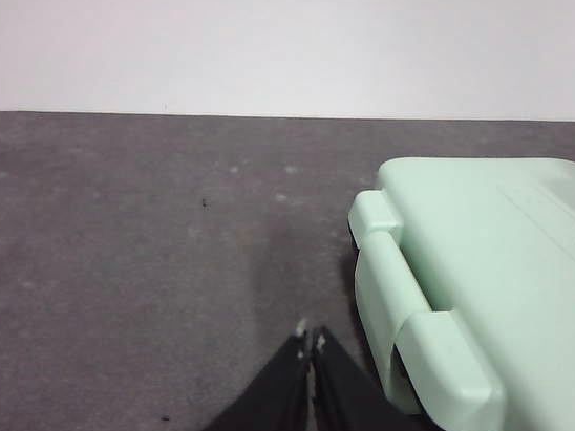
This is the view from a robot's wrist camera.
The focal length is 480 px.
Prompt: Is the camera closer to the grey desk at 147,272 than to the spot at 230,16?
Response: Yes

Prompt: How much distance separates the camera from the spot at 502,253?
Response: 23.7 cm

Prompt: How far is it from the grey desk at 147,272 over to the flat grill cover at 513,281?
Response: 25.4 cm

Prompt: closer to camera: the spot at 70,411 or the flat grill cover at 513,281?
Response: The flat grill cover at 513,281

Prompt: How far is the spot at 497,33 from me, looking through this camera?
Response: 68.4 cm

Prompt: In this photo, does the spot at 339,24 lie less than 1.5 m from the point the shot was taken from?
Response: Yes

